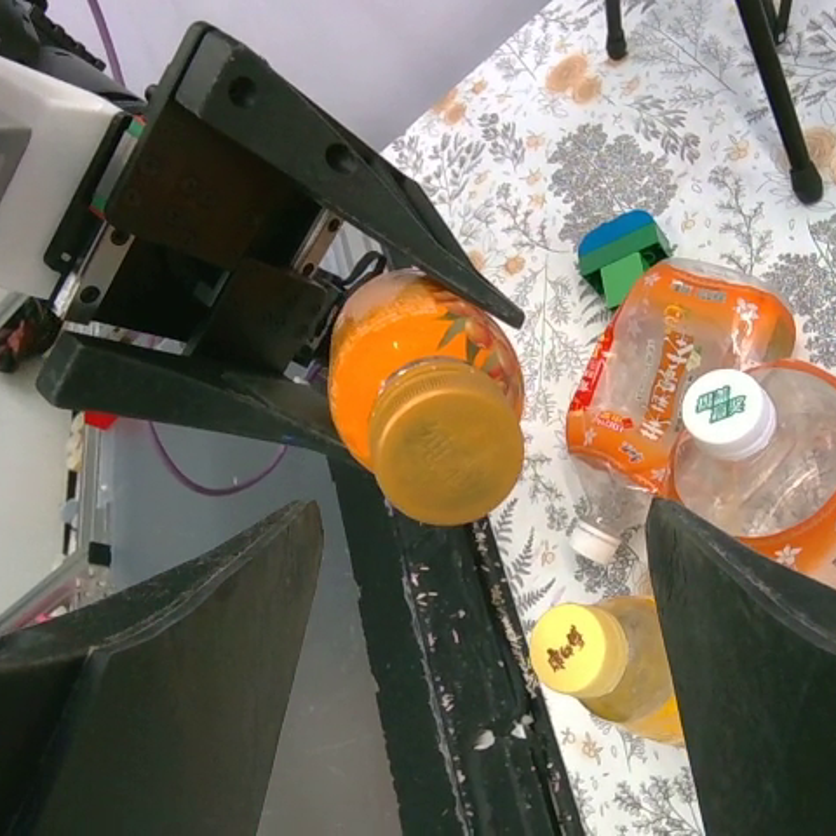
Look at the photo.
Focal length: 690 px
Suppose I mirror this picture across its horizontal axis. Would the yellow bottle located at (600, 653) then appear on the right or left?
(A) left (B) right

B

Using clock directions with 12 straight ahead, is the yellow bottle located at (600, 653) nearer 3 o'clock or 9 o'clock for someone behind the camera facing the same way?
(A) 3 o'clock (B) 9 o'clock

A

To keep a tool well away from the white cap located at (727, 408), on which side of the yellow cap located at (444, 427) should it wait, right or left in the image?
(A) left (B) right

A

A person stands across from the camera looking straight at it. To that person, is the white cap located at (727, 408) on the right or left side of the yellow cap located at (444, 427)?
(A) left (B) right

A

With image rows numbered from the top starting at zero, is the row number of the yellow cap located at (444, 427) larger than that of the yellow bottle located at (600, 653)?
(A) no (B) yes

A

